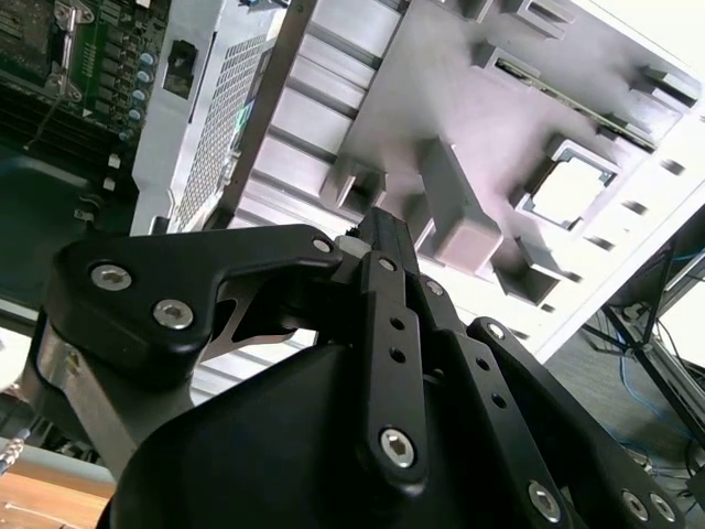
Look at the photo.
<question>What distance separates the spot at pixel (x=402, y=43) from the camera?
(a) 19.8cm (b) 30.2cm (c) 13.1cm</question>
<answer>(b)</answer>
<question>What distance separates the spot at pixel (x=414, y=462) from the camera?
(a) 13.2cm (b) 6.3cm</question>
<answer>(b)</answer>
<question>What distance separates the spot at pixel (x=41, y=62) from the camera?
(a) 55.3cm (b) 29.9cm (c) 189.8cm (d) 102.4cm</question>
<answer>(b)</answer>
